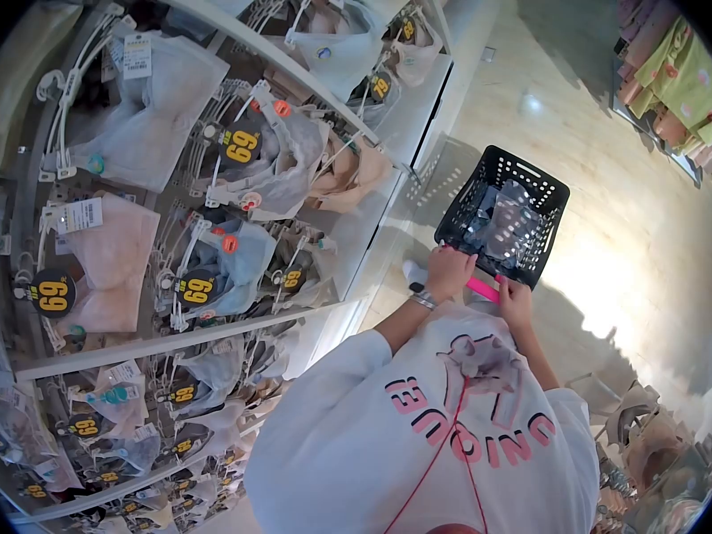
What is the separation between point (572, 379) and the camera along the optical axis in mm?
1017

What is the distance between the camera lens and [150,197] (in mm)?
491

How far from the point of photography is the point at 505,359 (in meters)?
0.316

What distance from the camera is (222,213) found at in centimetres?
63.9

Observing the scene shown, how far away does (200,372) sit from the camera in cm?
63.4

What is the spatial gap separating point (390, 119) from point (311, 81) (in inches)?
17.83

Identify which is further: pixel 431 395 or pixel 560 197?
pixel 560 197

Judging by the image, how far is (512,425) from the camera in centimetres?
22.4

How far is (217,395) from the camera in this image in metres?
0.681

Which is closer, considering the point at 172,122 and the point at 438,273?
the point at 172,122

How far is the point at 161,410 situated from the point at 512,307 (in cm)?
108.5

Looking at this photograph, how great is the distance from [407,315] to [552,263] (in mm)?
1126

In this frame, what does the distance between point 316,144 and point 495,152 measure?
2.465ft

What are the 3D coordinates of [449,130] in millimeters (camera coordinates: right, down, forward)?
(503, -738, 1290)

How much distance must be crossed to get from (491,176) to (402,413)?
3.759 ft

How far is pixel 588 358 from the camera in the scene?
1.009 metres

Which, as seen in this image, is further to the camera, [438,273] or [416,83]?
[416,83]

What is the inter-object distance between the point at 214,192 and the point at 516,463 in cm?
61.1

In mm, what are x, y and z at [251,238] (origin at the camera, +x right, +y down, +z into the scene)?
(-247, -70, 618)

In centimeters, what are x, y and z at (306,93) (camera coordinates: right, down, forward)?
(-12.9, -45.9, 60.8)

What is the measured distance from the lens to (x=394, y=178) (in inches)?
41.02

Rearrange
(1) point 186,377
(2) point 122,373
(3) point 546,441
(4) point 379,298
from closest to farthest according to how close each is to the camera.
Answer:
(3) point 546,441
(2) point 122,373
(1) point 186,377
(4) point 379,298

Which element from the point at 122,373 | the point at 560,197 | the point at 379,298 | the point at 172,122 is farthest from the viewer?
the point at 379,298
